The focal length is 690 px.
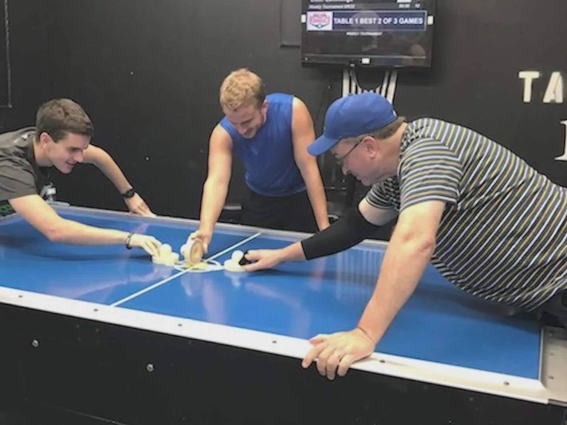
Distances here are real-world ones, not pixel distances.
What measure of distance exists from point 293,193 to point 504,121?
1.37m

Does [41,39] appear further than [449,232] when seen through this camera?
Yes

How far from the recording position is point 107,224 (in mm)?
3048

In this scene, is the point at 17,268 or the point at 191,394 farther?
the point at 17,268

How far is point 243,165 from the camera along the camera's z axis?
4.32m

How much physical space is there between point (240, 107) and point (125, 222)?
82cm

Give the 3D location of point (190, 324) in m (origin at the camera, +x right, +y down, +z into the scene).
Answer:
(-0.24, 0.29, 1.80)

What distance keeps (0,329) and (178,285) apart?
21.4 inches

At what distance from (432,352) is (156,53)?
11.1ft

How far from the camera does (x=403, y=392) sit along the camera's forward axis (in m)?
1.53

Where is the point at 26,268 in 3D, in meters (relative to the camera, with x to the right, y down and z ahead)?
(-0.88, 0.19, 2.33)

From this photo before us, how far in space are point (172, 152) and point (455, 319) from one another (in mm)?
3031

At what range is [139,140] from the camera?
4636mm

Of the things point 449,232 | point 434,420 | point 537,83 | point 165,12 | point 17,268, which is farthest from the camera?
point 165,12

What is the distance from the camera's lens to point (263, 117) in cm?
291

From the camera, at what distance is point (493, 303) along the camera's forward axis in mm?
2024

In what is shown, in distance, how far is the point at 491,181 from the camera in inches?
68.4

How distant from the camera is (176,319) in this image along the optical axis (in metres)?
1.83

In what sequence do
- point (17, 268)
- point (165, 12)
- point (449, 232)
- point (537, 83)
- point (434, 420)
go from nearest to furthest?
point (434, 420) < point (449, 232) < point (17, 268) < point (537, 83) < point (165, 12)

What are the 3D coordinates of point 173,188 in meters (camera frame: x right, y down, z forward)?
(-0.74, -0.16, 4.61)

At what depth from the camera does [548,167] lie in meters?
3.81

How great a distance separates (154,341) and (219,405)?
0.77 ft

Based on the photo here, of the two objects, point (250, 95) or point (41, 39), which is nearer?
point (250, 95)
